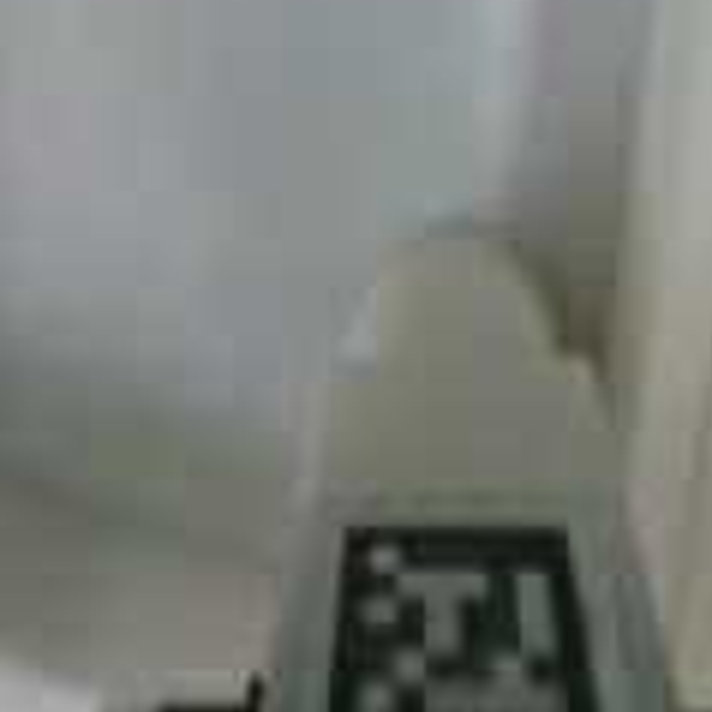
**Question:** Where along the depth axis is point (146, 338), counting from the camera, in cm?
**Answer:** 14.1 cm.

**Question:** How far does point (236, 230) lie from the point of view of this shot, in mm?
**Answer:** 137 mm.

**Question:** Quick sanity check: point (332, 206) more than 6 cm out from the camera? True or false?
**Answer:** True.

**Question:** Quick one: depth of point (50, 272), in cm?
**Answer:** 14.1 cm.

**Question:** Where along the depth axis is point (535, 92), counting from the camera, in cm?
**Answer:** 12.9 cm.

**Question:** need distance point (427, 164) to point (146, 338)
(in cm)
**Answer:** 4.4 cm.

